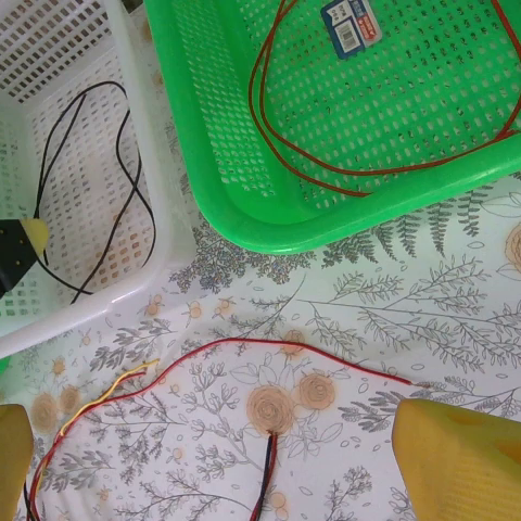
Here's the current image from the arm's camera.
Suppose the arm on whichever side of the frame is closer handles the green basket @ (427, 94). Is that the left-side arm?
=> no
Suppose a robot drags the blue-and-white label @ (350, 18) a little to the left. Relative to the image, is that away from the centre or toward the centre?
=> toward the centre
